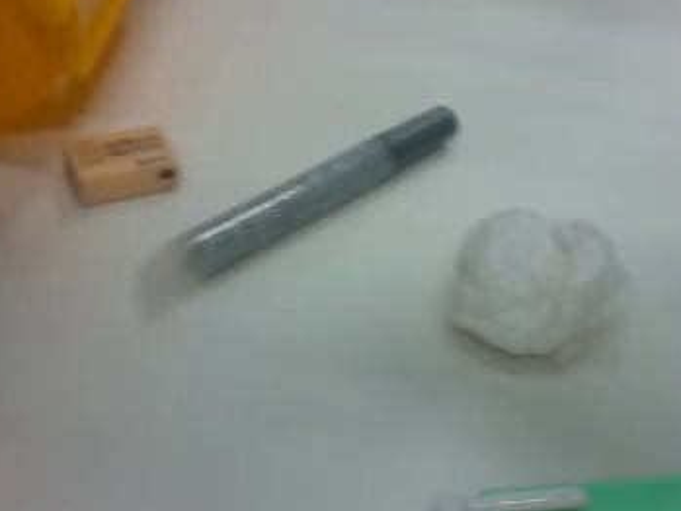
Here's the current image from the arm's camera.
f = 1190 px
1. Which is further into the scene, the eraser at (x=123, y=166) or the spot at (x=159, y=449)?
eraser at (x=123, y=166)
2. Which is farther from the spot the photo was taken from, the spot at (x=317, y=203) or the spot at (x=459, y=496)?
spot at (x=317, y=203)
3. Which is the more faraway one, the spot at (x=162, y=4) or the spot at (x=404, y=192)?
spot at (x=162, y=4)
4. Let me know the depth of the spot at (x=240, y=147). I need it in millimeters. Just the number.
399
